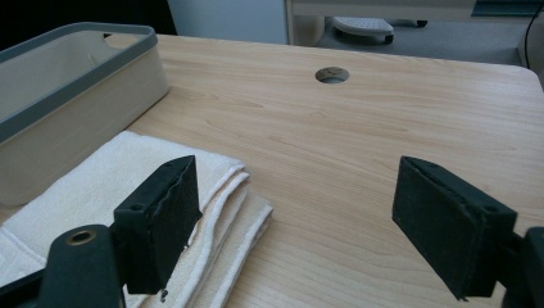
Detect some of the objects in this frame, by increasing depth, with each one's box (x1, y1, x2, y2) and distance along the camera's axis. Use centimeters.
- white folded towel: [0, 132, 272, 307]; 20.8 cm
- beige plastic basket: [0, 23, 168, 205]; 27.8 cm
- office chair base: [332, 17, 394, 44]; 172.7 cm

